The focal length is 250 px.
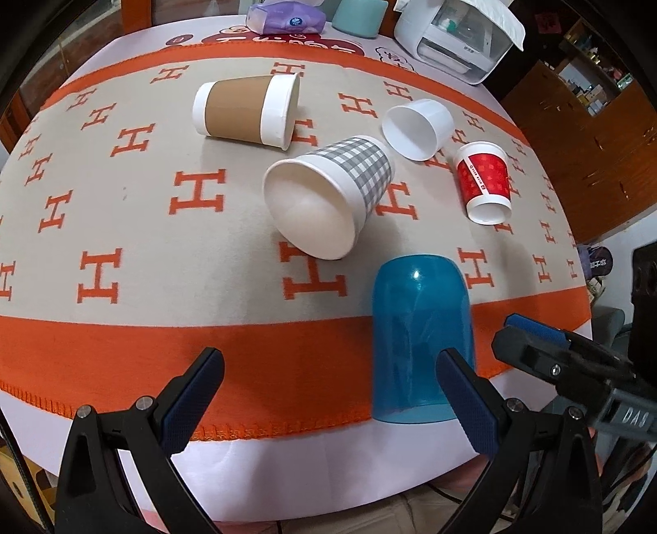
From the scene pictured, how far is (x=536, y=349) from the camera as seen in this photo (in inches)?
3.48

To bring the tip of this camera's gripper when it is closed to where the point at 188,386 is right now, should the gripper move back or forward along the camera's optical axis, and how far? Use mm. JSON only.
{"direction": "back", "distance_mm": 53}

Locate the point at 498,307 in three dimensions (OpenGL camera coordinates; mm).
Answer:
(185, -31, -227)

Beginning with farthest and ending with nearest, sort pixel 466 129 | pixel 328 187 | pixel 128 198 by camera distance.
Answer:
pixel 466 129 → pixel 128 198 → pixel 328 187

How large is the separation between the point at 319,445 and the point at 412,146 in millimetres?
296

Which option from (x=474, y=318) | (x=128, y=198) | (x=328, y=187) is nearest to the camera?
(x=328, y=187)

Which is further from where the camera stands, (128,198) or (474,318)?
(474,318)

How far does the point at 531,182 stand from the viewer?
36.0cm

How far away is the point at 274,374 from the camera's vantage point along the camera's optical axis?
0.156 metres

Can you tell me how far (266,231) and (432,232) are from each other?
0.506 ft

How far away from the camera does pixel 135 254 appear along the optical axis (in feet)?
0.493

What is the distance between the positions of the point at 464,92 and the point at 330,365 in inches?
25.65

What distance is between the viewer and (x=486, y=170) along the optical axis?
211mm

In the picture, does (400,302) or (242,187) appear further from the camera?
(242,187)

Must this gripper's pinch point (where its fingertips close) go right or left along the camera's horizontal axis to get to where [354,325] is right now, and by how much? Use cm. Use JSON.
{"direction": "right", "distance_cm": 2.0}

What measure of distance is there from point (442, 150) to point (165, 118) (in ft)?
1.123

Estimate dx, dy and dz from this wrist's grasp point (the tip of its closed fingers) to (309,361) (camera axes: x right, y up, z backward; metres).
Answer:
(-0.012, -0.021, -0.034)

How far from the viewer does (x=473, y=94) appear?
0.431 meters

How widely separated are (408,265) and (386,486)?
6.90 inches

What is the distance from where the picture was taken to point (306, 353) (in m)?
0.166

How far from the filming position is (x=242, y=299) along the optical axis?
6.48 inches

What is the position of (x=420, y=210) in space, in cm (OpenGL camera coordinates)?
(9.2, 6.8, -23.2)

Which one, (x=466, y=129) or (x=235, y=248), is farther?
(x=466, y=129)

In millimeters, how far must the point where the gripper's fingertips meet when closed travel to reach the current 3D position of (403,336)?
45

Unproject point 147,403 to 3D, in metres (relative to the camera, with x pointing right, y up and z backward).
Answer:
(-0.062, -0.043, -0.063)

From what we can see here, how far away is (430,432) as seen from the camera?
0.170 metres

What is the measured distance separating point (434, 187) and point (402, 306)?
17.5 cm
